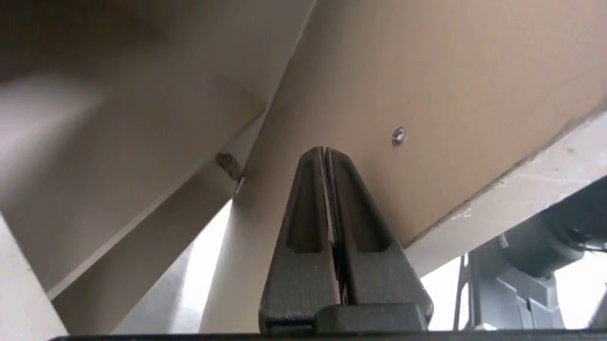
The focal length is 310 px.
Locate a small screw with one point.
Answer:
[400,135]

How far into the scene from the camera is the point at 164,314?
59.5 cm

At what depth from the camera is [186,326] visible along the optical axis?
0.61 meters

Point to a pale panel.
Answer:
(455,85)
